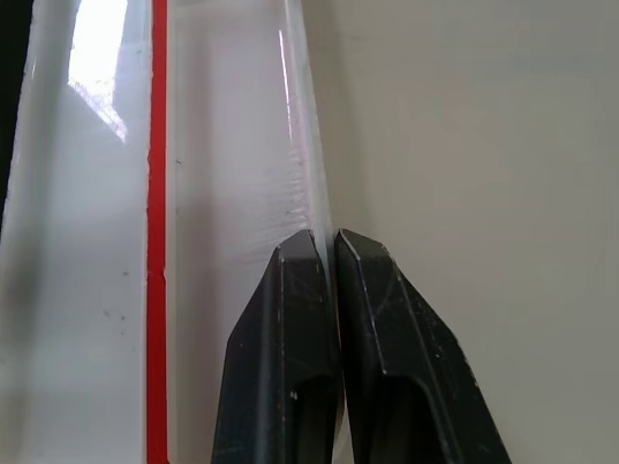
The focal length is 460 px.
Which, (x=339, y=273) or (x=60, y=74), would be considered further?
(x=60, y=74)

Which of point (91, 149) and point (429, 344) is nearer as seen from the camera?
point (429, 344)

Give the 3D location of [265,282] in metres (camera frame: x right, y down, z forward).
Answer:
(-0.007, 0.008, 0.073)

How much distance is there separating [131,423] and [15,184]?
0.066 metres

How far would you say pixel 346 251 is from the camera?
8.6cm

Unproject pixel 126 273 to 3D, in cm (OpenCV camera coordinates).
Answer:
(-4.2, 0.9, 10.2)

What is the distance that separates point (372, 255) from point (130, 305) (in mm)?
54

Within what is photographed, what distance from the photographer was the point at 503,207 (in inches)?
4.04

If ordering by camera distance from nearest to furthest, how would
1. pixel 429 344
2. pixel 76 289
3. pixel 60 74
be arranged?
pixel 429 344 < pixel 76 289 < pixel 60 74

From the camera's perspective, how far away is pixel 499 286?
0.095 metres

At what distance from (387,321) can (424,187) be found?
0.047m

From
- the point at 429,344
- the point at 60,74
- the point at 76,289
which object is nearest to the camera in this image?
the point at 429,344

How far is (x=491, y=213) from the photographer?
10.2cm

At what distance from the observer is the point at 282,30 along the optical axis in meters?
0.131

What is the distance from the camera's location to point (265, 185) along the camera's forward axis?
0.113m

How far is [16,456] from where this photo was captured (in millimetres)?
92

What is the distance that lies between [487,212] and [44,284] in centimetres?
10.1

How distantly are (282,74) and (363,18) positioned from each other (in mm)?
26

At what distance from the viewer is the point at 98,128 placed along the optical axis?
0.115 meters

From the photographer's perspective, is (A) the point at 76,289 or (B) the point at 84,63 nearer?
(A) the point at 76,289

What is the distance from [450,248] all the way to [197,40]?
9.0cm

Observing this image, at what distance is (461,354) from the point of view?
2.71 inches

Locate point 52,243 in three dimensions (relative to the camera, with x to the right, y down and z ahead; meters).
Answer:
(-0.061, 0.003, 0.104)
